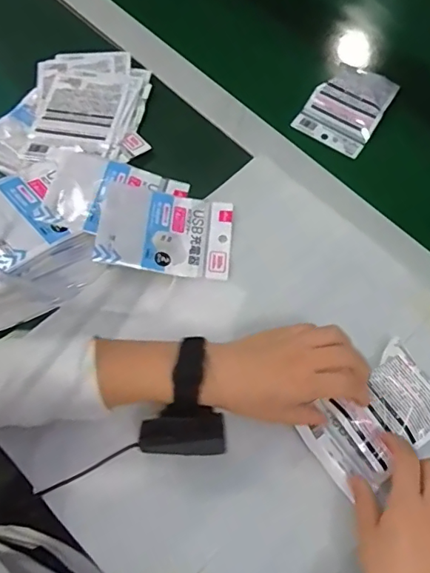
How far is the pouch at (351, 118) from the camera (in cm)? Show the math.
Endpoints: (371, 72), (325, 145)
Actual size ≈ 11.5 cm
Size in the image = sqrt((371 - 325)^2 + (145 - 72)^2) = 86 px
Focal length ≈ 490 px
Depth = focal length * actual size / size in the image = 490 * 11.5 / 86 = 65.5 cm
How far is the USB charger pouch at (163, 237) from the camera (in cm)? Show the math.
Endpoints: (99, 221), (231, 245)
Actual size ≈ 14.6 cm
Size in the image = sqrt((231 - 99)^2 + (245 - 221)^2) = 134 px
Depth = focal length * actual size / size in the image = 490 * 14.6 / 134 = 53.4 cm
